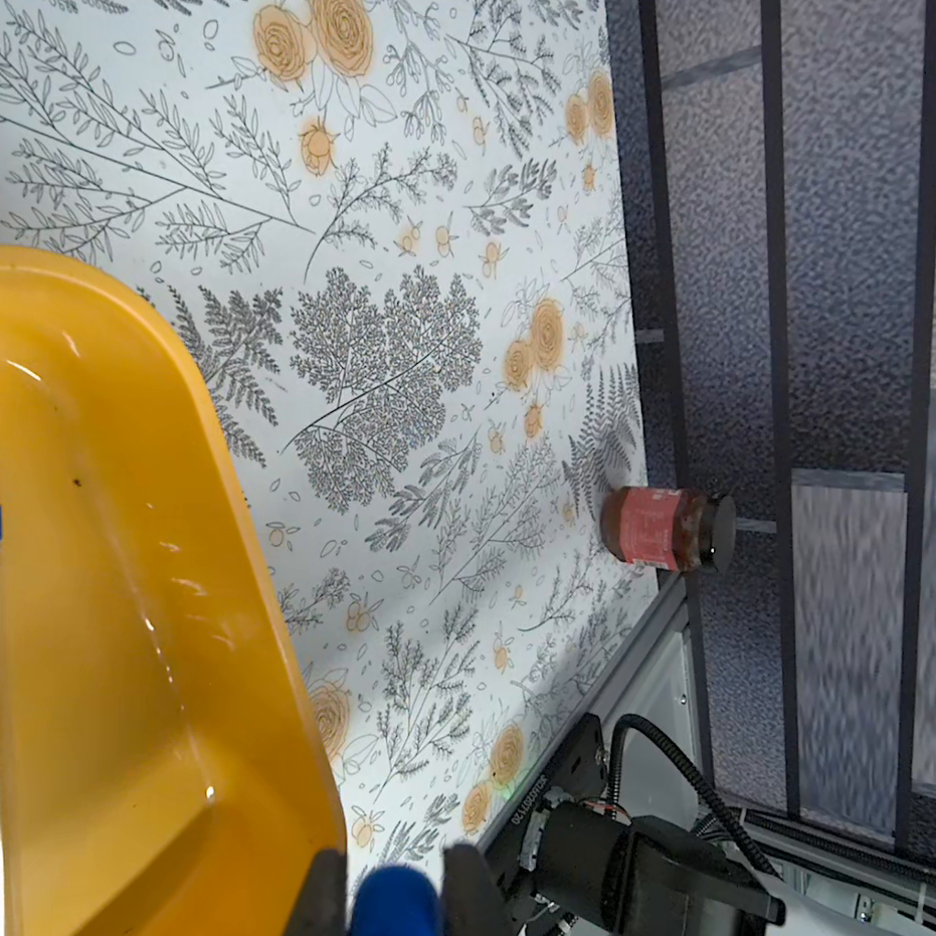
Query: Ignore everything else; how wide is the red-labelled bottle?
Result: about 2.1 in
